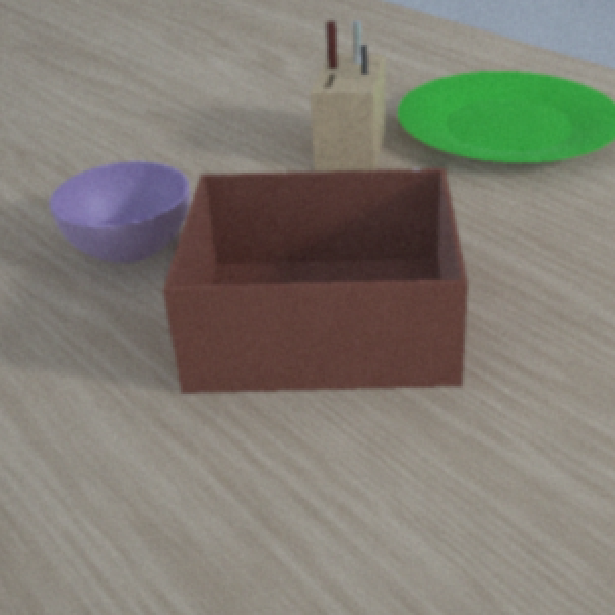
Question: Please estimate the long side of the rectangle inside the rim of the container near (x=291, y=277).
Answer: 0.146 meters

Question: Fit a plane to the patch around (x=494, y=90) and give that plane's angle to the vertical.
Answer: 73°

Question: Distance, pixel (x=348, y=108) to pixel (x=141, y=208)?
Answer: 0.170 meters

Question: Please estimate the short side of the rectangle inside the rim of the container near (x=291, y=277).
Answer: 0.118 meters

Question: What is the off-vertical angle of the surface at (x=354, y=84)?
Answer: 88°

